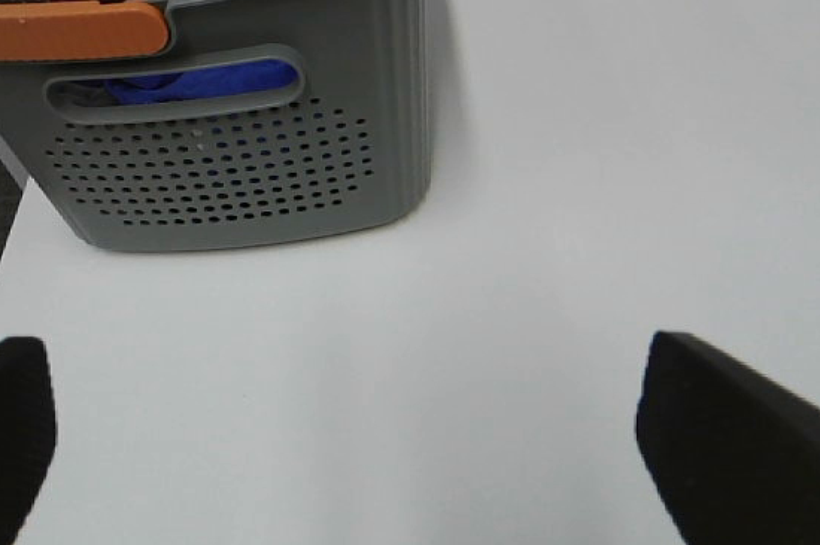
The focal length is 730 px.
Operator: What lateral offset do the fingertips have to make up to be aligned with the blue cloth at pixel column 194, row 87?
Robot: That's 7.0 cm to the left.
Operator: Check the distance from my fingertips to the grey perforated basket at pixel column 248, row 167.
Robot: 28.4 cm from the fingertips.
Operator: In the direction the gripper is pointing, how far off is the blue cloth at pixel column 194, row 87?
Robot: I'd say 24.8 cm.
